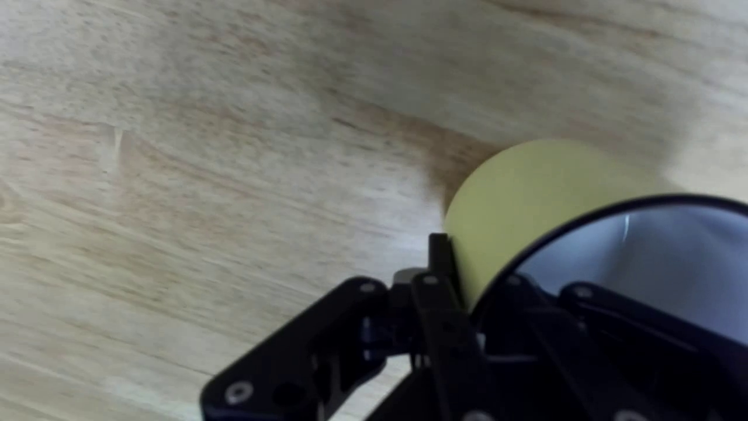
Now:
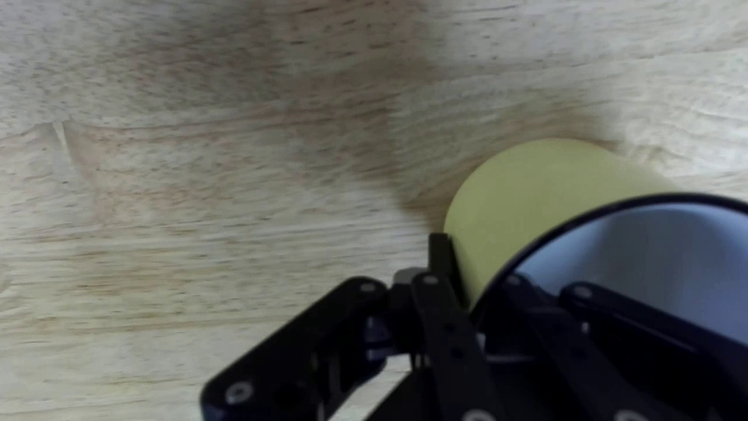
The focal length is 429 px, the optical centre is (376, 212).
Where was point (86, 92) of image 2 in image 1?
[154, 119]
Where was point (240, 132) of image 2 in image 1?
[269, 202]
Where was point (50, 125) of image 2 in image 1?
[112, 128]
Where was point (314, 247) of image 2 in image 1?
[289, 301]
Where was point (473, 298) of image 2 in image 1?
on the gripper
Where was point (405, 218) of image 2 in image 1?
hidden
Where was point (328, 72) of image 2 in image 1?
[358, 193]
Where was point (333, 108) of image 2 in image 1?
[350, 218]
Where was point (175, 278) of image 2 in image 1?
[165, 275]
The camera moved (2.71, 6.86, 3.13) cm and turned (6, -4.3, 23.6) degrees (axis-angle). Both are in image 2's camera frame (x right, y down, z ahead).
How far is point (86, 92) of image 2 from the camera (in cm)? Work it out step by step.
In image 1: (154, 119)
Lens distortion: small
With the camera's turn undone = (154, 119) rotated by (-6, 4.3, -23.6) degrees = (185, 252)
Parallax in y = 252 - 92 = 160 px
Pixels from centre = 252 - 212 = 40 px
Depth = (focal length * move down - pixels from centre * move ahead) / parallax = (429 * 6.86 - 40 * 3.13) / 160 = (2942.94 - 125.2) / 160 = 2817.74 / 160 = 17.6 cm
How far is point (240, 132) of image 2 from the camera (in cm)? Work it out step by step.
In image 1: (269, 202)
Lens distortion: small
With the camera's turn undone = (269, 202) rotated by (-6, 4.3, -23.6) degrees = (315, 283)
Parallax in y = 283 - 132 = 151 px
Pixels from centre = 283 - 212 = 71 px
Depth = (focal length * move down - pixels from centre * move ahead) / parallax = (429 * 6.86 - 71 * 3.13) / 151 = (2942.94 - 222.23) / 151 = 2720.71 / 151 = 18.0 cm
